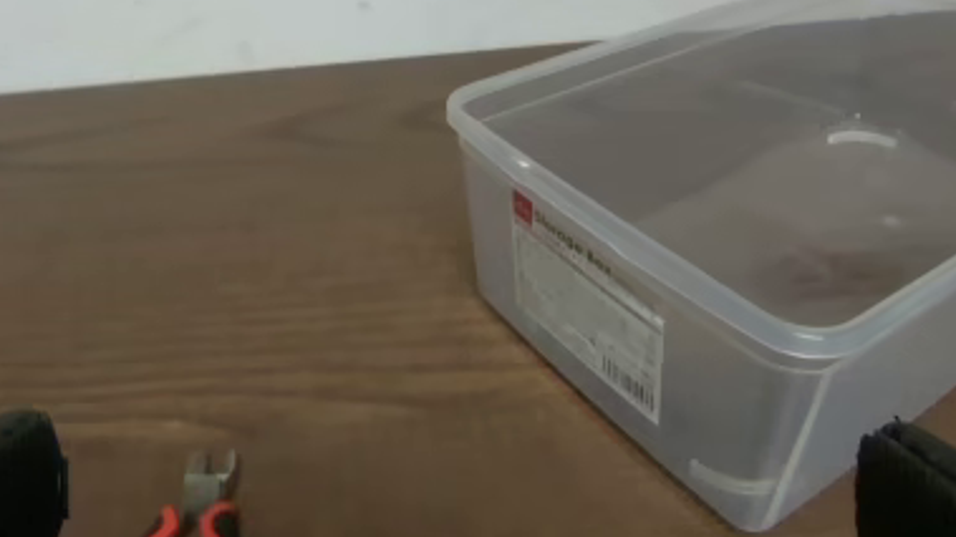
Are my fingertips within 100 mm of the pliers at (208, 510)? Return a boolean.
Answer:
false
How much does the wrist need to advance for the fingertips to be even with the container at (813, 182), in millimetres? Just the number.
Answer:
333
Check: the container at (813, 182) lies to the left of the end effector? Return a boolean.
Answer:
false
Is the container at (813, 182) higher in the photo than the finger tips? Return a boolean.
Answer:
true
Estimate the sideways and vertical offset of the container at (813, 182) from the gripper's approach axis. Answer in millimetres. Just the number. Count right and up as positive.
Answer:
(194, -132)
